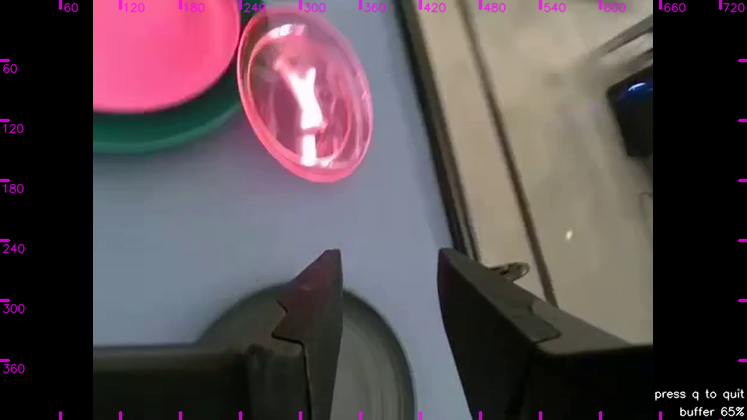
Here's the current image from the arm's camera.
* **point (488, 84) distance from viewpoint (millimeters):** 1867
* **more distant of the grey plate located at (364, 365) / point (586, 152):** point (586, 152)
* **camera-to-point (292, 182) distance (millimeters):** 355
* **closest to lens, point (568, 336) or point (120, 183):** point (568, 336)
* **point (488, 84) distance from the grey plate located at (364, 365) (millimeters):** 1784
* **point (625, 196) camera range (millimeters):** 2228
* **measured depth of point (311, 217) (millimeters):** 356
